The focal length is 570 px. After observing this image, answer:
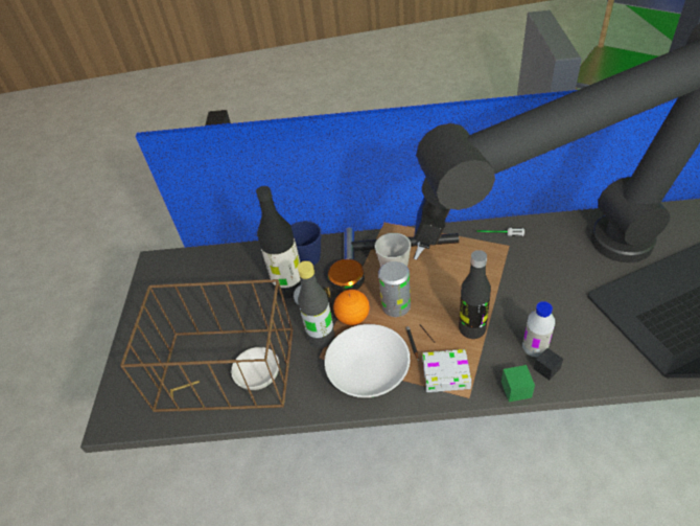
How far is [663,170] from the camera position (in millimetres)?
1172

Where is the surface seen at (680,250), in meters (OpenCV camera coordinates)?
(0.794, -0.030, 1.333)

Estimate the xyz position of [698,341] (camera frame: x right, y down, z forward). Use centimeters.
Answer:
(71.9, 16.2, 114.7)

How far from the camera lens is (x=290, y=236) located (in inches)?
48.96

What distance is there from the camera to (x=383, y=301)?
4.132 ft

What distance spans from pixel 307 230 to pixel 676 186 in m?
1.21

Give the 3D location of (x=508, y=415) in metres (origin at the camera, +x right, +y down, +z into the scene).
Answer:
(0.577, 0.557, 2.056)

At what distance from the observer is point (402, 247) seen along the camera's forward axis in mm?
1351

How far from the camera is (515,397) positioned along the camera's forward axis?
110.7cm

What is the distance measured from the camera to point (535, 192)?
69.92 inches

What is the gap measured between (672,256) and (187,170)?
130.9 centimetres

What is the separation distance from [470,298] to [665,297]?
18.40 inches

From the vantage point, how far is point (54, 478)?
2.08 metres

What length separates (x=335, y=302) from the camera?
1.26 meters

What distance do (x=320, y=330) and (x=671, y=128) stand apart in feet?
2.73

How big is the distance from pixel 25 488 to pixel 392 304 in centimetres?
164.7

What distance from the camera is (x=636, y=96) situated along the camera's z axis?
3.255 feet

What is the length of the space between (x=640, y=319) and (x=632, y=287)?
0.302ft
